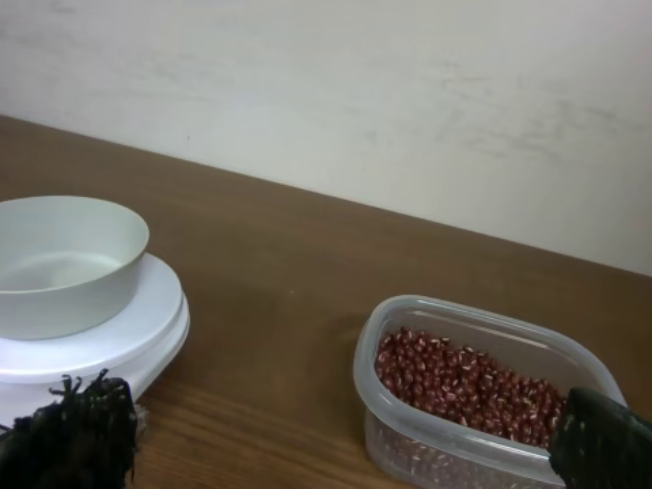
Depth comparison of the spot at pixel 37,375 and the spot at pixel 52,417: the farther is the spot at pixel 37,375.
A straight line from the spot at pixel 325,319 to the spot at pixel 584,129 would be 40 cm long.
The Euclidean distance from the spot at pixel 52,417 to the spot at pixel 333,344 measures 30 cm.
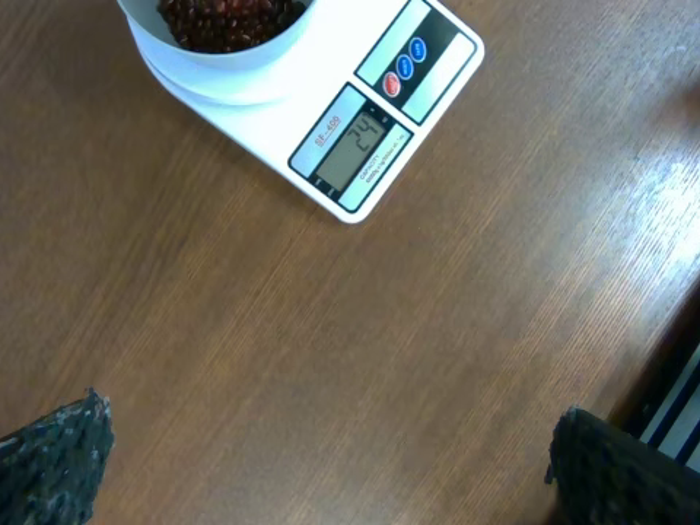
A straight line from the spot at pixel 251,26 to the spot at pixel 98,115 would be 13 cm long.
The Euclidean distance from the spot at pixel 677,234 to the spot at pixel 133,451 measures 41 cm.
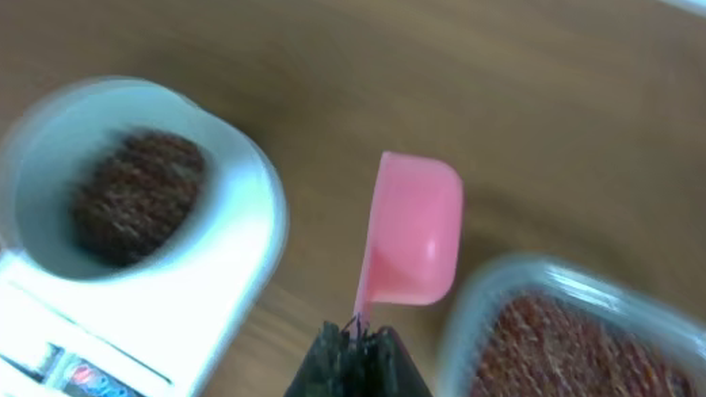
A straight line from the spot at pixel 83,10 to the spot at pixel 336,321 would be 35 cm long.
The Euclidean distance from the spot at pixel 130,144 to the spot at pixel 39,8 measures 21 cm.
